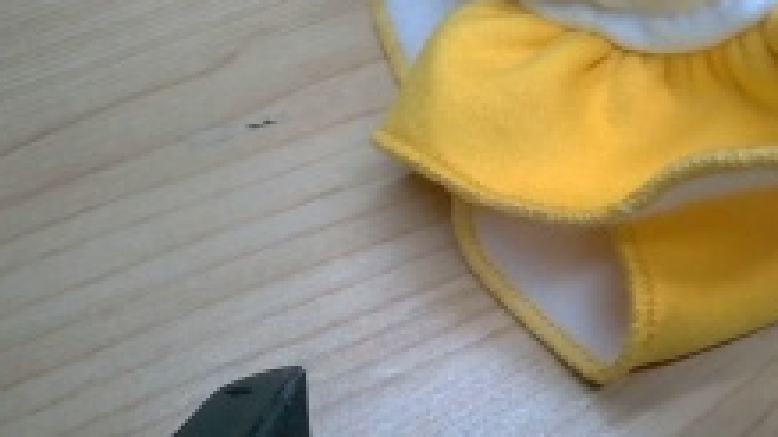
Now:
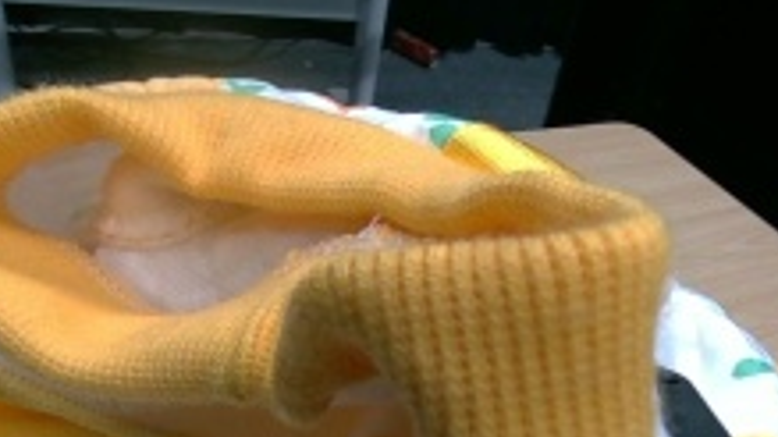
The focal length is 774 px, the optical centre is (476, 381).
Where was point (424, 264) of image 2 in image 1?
moved
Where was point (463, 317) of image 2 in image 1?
moved
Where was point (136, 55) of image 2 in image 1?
out of view
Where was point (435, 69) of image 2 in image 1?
out of view
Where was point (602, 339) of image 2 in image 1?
moved
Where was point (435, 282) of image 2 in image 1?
moved
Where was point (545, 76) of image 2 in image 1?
out of view
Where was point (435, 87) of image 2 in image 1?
out of view
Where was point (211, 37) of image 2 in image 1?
out of view
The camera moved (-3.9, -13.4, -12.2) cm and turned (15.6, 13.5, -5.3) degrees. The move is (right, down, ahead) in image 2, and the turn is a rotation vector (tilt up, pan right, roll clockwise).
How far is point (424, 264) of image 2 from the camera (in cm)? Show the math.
Same point in image 1: it moved, so can't triangulate
Estimated depth ≈ 6.0 cm
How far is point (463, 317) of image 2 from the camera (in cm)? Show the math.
Same point in image 1: it moved, so can't triangulate
Estimated depth ≈ 6.0 cm
